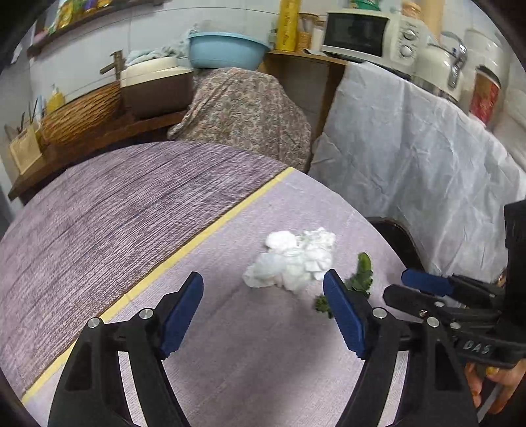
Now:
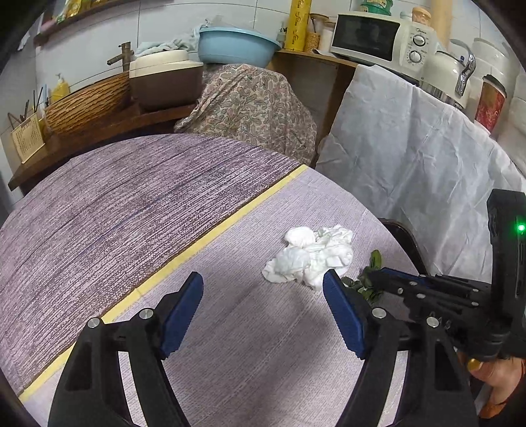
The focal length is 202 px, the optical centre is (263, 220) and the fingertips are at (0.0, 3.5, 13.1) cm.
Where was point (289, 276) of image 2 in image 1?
[268, 280]
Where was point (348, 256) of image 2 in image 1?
[327, 260]
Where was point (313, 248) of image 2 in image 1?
[292, 252]
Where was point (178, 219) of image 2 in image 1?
[164, 226]
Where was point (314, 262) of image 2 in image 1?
[292, 267]
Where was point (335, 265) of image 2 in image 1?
[313, 270]
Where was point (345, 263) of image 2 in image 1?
[322, 267]
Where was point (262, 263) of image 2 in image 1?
[243, 268]
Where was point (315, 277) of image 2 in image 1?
[294, 281]
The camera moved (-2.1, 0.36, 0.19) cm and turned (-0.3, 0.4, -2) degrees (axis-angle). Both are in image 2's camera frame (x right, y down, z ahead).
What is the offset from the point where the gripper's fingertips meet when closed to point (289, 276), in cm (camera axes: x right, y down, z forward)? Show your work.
Match in image 1: (268, 280)
Lens distortion: small
Corrected for the turn = (268, 280) rotated by (0.3, -0.4, 2) degrees = (265, 279)
Shift in x = 265 - 289 = -24 px
Pixels from centre = 265 - 263 = 2 px
Depth = (focal length * move right - pixels from centre * move ahead) / shift = (202 * (-2.1) - 2 * 0.19) / (-24) = (-424.2 - 0.38) / (-24) = -424.58 / (-24) = 17.7 cm
Right of the camera: about 2.3 cm
Down from the camera: about 5.1 cm
From the fingertips = (right, down, depth) - fingertips = (2.3, 5.1, 17.7) - (0.0, 3.5, 13.1) = (2.3, 1.6, 4.6) cm
Between the fingers? no
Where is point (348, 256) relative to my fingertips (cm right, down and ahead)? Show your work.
Match in image 1: (327, 260)
Lens distortion: too large to triangulate
Estimated depth: about 15.6 cm
Right of the camera: about 7.1 cm
Down from the camera: about 3.0 cm
From the fingertips = (right, down, depth) - fingertips = (7.1, 3.0, 15.6) - (0.0, 3.5, 13.1) = (7.1, -0.5, 2.5) cm
Between the fingers? no
